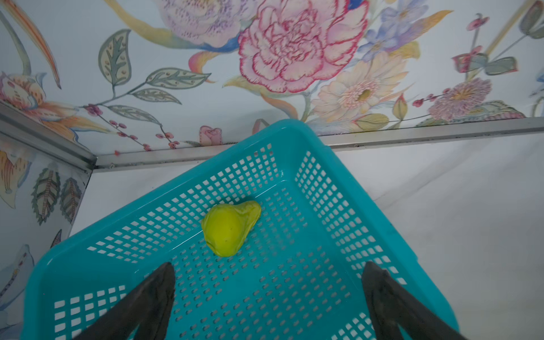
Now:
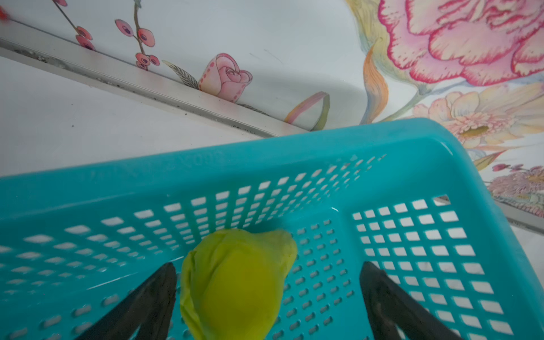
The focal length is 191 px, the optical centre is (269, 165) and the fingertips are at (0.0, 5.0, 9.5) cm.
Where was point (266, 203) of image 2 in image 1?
[227, 187]
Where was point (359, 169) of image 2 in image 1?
[265, 155]
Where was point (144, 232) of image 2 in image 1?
[172, 214]
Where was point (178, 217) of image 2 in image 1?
[181, 204]
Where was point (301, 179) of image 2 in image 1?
[230, 170]
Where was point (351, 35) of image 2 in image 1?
[247, 93]
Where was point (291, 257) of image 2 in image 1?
[255, 210]
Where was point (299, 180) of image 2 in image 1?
[229, 171]
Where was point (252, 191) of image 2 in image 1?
[210, 182]
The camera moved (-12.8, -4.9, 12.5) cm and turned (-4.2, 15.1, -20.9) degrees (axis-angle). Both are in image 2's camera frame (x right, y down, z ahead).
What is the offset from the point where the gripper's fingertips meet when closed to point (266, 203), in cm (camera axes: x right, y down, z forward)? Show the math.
Same point in image 1: (227, 187)
Lens distortion: small
With the camera's turn undone = (227, 187) rotated by (4.2, -15.1, 20.9) degrees = (168, 147)
Shift in x = 168 − 266 = -98 px
Pixels from centre = 168 − 269 = -101 px
Depth = (focal length × move right − pixels from centre × move ahead) ÷ shift = (191 × (-12.8) − (-101) × 12.5) ÷ (-98) = (-2444.8 − (-1262.5)) ÷ (-98) = -1182.3 ÷ (-98) = 12.1 cm
Right of the camera ≈ -0.2 cm
Down from the camera ≈ 2.2 cm
From the fingertips = (right, down, depth) − fingertips = (-0.2, 2.2, 12.1) − (0.0, 5.0, 9.5) = (-0.2, -2.8, 2.6) cm
Between the fingers? no
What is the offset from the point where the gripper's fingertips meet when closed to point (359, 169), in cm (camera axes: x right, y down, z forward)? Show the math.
Same point in image 1: (265, 155)
Lens distortion: small
With the camera's turn undone = (265, 155) rotated by (4.2, -15.1, 20.9) degrees = (221, 130)
Shift in x = 221 − 359 = -138 px
Pixels from centre = 221 − 269 = -48 px
Depth = (focal length × move right − pixels from centre × move ahead) ÷ shift = (191 × (-12.8) − (-48) × 12.5) ÷ (-138) = (-2444.8 − (-600)) ÷ (-138) = -1844.8 ÷ (-138) = 13.4 cm
Right of the camera = (x − centre x) × depth ÷ focal length = (359 − 269) × 13.4 ÷ 191 = 6.3 cm
Down from the camera = (y − centre y) × depth ÷ focal length = (169 − 165) × 13.4 ÷ 191 = 0.3 cm
From the fingertips = (right, down, depth) − fingertips = (6.3, 0.3, 13.4) − (0.0, 5.0, 9.5) = (6.3, -4.7, 3.9) cm
Between the fingers? no
